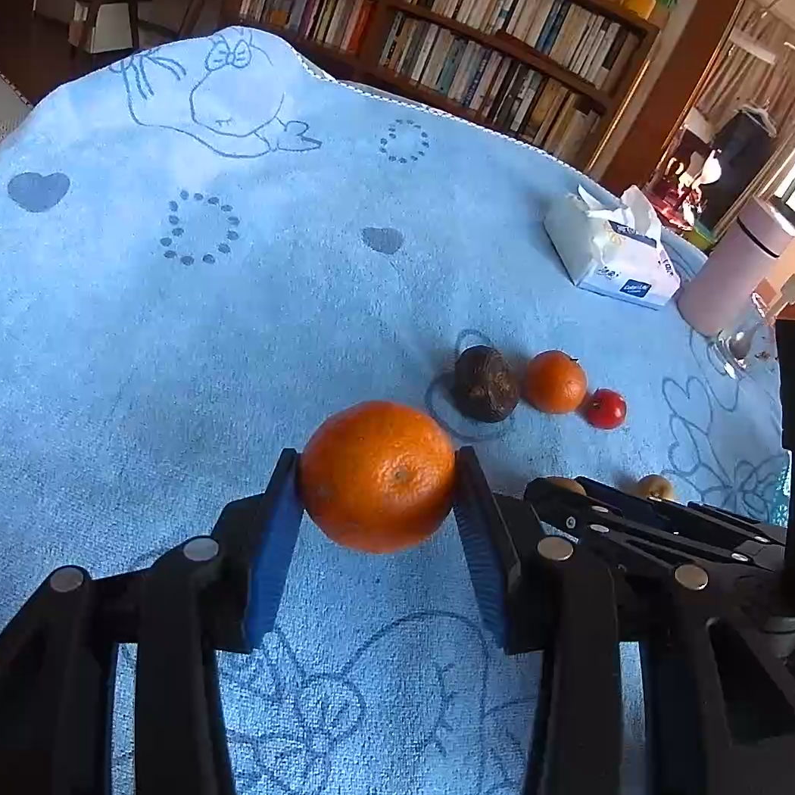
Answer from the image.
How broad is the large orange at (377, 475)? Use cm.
approximately 3.8 centimetres
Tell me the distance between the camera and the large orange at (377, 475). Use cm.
approximately 10.2 centimetres
